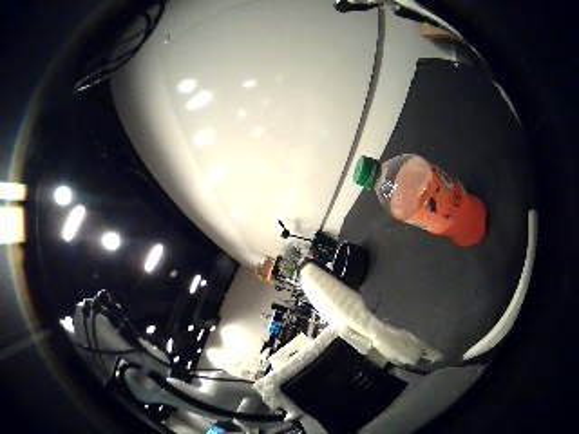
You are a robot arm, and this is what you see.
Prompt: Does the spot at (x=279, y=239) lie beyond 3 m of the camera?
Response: Nope.

